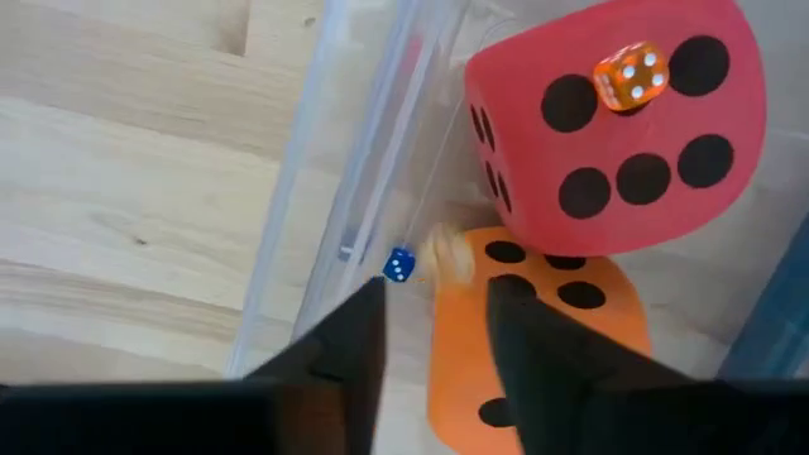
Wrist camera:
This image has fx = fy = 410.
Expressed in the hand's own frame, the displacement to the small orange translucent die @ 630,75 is 4.8 cm right, 5.5 cm up and 1.6 cm forward.
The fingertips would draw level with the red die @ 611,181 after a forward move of 2.9 cm.
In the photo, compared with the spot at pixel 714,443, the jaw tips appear higher.
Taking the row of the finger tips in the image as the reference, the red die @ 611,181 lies above it.
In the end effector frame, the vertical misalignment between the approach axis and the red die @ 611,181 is 2.4 cm up.
